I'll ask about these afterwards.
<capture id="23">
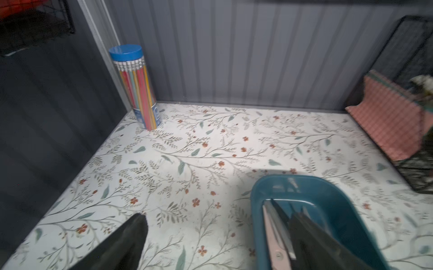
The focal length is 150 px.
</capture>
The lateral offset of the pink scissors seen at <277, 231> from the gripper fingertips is 105 millimeters right.
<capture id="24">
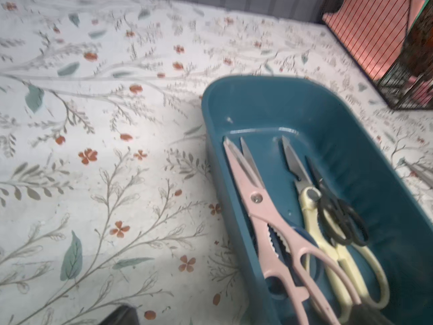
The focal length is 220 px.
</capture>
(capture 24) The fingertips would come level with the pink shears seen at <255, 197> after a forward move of 129 millimeters.
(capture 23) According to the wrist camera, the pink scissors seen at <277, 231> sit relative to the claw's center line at 171 millimeters down.
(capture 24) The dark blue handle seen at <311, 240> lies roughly 131 millimeters from the fingertips.
